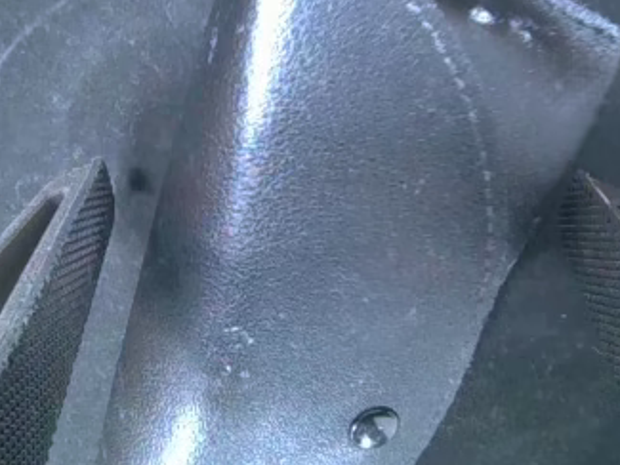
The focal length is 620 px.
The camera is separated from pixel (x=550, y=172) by 0.106m.
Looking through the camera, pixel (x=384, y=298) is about 0.106m away.
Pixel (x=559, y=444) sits 0.155m from the camera.
